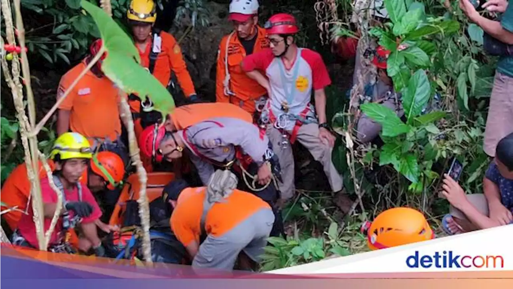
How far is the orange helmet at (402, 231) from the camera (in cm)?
385.4
